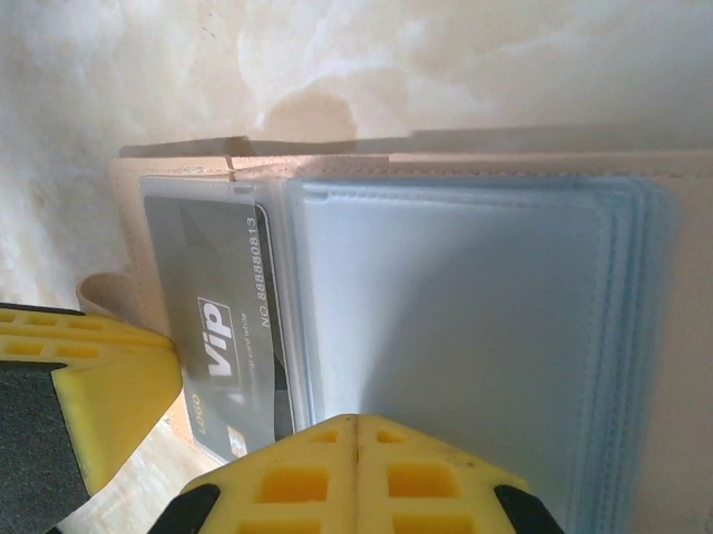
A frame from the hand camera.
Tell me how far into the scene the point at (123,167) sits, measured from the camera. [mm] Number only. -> 139
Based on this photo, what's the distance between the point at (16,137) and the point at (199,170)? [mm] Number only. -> 123
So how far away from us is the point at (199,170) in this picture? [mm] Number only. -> 115
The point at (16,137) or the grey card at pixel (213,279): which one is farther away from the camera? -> point at (16,137)
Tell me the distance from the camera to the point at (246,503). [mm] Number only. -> 60
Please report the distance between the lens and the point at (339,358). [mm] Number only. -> 98
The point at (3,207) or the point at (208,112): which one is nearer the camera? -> point at (208,112)
